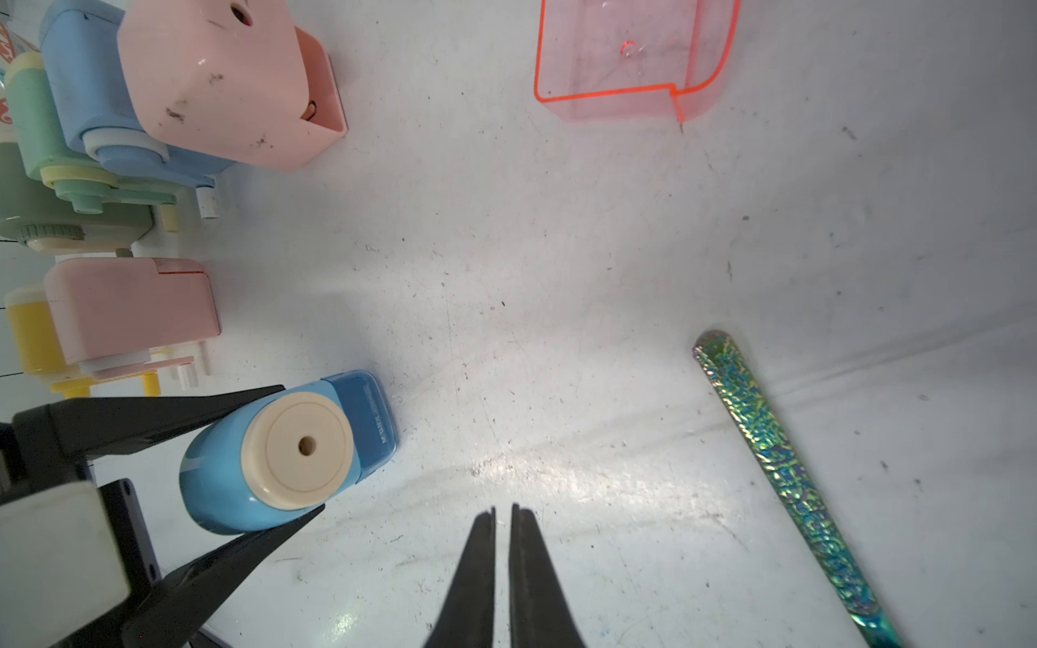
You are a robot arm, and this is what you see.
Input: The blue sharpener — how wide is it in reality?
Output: about 4.7 cm
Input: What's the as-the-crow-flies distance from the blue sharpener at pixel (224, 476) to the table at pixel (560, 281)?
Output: about 15.5 cm
